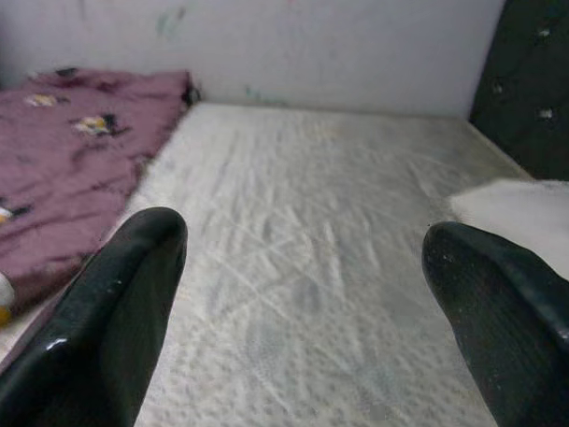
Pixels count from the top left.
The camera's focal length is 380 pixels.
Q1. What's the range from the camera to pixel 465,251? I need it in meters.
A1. I'd estimate 0.082 m.

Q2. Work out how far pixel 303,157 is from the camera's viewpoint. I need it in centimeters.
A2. The depth is 105.1 cm.

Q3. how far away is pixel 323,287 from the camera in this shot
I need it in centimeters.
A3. 62.9 cm, roughly.

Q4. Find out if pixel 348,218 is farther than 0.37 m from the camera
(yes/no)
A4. Yes

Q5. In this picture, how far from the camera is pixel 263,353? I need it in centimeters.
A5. Its depth is about 51.3 cm.

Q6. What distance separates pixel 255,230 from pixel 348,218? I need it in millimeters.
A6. Somewhere around 203 mm.

